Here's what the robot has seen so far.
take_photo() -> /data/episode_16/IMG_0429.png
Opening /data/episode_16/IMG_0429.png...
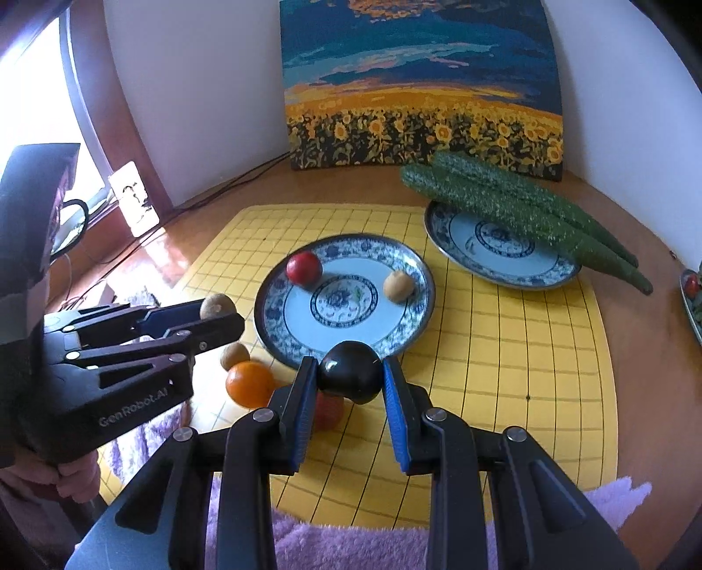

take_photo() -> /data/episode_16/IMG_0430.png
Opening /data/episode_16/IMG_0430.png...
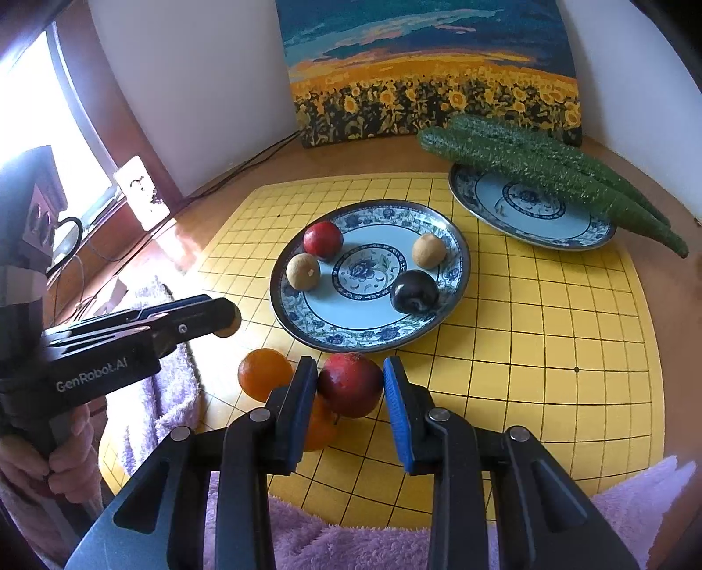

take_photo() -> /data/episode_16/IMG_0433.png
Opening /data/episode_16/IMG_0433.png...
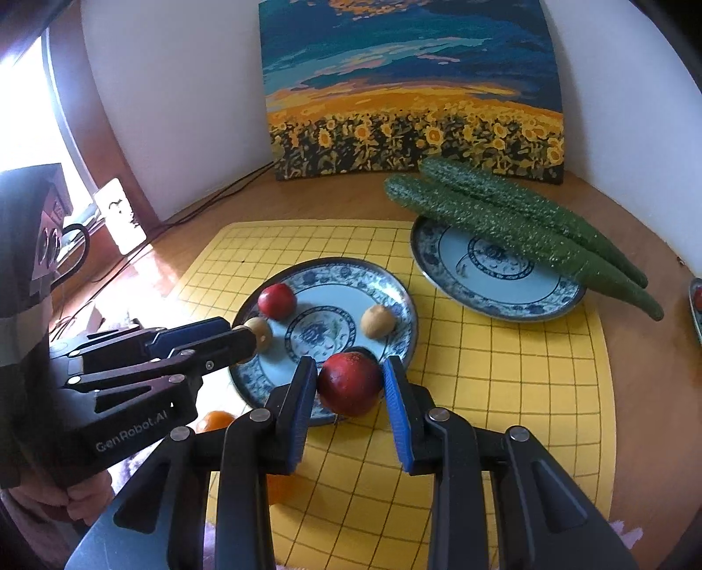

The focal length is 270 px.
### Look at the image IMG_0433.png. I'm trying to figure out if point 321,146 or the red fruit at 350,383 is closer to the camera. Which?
the red fruit at 350,383

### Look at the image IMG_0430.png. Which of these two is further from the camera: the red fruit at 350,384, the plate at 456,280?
the plate

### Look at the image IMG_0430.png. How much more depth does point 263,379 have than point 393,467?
roughly 0.024 meters

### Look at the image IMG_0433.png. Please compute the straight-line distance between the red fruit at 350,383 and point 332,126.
roughly 0.401 meters

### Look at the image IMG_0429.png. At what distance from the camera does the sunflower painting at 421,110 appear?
roughly 0.349 meters

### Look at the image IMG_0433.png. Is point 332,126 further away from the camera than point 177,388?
yes

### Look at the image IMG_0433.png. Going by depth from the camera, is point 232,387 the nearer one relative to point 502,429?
no

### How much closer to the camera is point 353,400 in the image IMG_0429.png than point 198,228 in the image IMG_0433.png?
0.291 meters

